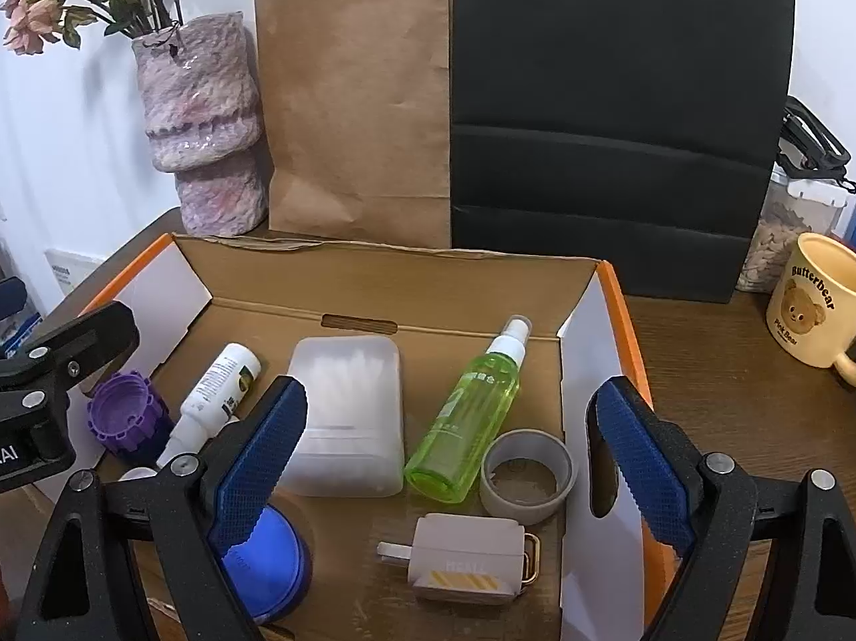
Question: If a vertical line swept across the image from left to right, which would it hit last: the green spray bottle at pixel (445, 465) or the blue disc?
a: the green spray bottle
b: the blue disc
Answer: a

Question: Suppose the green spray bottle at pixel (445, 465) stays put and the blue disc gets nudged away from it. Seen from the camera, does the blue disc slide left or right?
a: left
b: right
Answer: a

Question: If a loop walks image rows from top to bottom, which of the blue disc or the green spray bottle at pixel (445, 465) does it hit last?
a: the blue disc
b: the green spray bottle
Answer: a

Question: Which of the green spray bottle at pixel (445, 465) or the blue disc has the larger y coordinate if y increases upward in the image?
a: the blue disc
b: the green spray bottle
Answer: b

